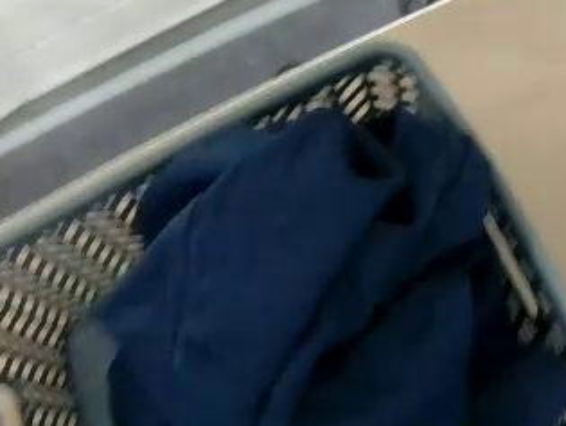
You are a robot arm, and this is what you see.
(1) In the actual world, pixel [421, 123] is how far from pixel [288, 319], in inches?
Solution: 4.1 in.
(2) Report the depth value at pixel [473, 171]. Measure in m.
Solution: 0.257 m.
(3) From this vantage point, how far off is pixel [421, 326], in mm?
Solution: 236 mm.
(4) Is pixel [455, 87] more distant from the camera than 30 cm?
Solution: Yes.
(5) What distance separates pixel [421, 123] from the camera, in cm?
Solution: 26.4 cm.
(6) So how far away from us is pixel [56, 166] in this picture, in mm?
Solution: 1701 mm.
